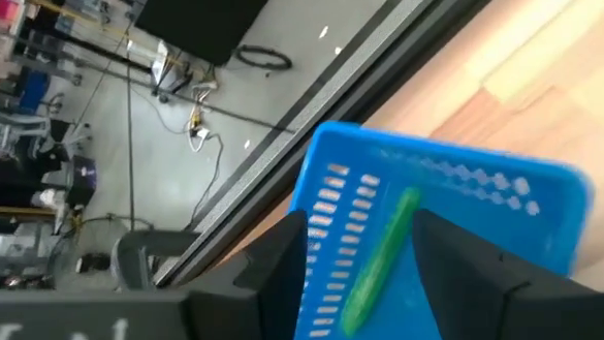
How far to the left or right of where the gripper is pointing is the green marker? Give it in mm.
I'd say 9 mm to the right.
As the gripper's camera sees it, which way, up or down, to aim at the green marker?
Go down.
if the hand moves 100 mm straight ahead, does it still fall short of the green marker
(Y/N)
N
